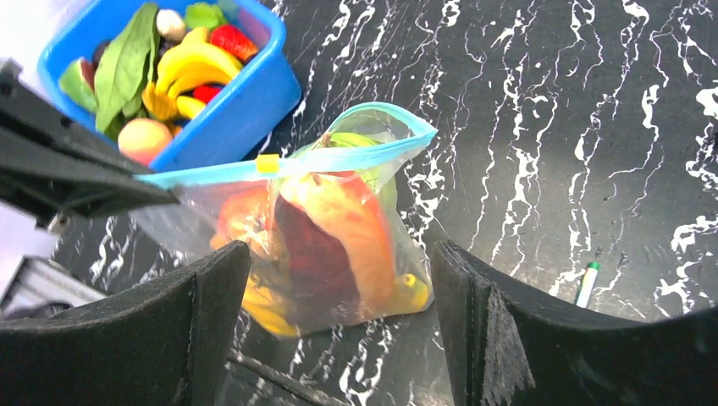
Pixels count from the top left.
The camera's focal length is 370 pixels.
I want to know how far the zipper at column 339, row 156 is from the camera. 21.8 cm
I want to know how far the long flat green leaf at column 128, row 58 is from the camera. 54.8 cm
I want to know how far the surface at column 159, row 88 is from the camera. 54.2 cm
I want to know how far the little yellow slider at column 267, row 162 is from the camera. 23.5 cm
